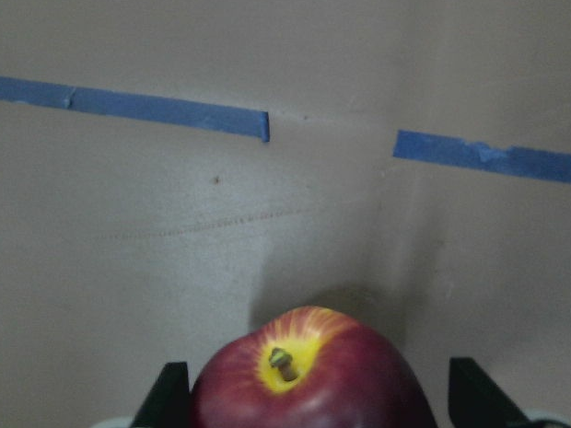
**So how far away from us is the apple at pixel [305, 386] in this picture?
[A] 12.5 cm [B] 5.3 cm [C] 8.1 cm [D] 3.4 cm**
A

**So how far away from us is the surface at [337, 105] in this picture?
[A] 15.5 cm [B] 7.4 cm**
A

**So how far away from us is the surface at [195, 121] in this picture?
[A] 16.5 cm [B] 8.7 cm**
A

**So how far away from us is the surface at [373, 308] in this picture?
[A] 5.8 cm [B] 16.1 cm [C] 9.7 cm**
B

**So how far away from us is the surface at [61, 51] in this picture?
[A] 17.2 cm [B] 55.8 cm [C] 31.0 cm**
A

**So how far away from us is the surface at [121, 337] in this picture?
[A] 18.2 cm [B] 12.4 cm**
A

